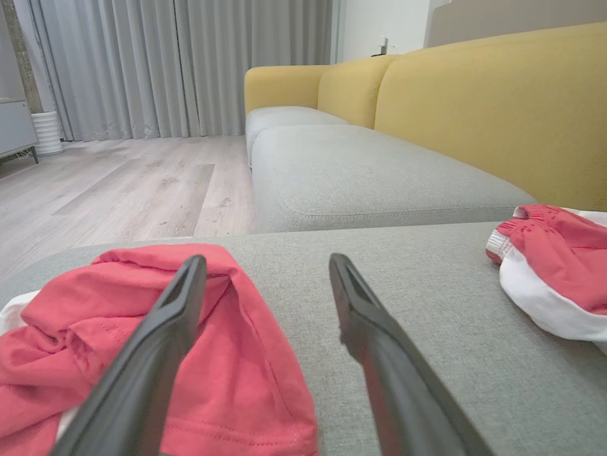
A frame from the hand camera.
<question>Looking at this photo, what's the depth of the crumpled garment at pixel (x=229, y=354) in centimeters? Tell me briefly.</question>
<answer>The crumpled garment at pixel (x=229, y=354) sits 17.2 cm from the camera.</answer>
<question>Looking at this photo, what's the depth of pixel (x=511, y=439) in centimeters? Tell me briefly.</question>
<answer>Pixel (x=511, y=439) sits 17.0 cm from the camera.</answer>
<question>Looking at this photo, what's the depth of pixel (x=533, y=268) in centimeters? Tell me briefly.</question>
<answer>Pixel (x=533, y=268) sits 25.9 cm from the camera.</answer>
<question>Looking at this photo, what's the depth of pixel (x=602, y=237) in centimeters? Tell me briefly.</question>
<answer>Pixel (x=602, y=237) sits 31.9 cm from the camera.</answer>
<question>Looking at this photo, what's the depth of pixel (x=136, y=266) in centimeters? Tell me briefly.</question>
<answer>Pixel (x=136, y=266) sits 19.6 cm from the camera.</answer>
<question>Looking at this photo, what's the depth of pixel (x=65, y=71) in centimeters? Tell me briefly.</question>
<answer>Pixel (x=65, y=71) sits 284.9 cm from the camera.</answer>
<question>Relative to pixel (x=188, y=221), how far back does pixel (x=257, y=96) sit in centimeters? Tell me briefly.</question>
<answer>Subtracting the depth of pixel (x=188, y=221) from that of pixel (x=257, y=96) gives 129.3 cm.</answer>
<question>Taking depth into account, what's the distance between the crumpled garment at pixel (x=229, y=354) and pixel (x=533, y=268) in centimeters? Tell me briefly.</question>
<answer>Pixel (x=533, y=268) lies at a distance from the crumpled garment at pixel (x=229, y=354) of about 24.3 cm.</answer>
